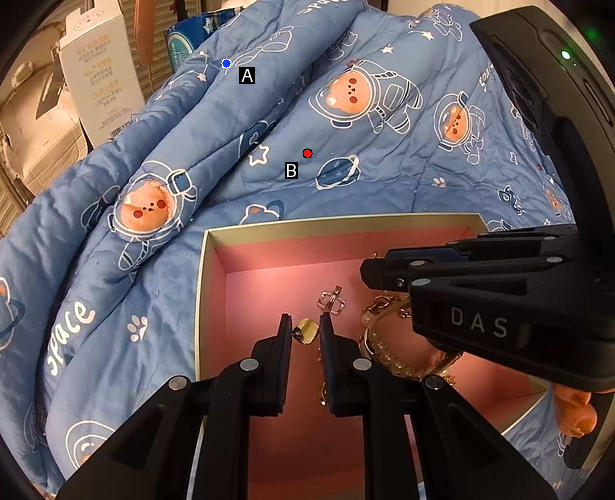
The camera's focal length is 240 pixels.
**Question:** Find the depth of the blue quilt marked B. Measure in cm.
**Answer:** 20.0

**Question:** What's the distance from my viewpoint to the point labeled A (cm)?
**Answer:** 18.9

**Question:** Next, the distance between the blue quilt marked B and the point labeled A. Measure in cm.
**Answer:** 15.9

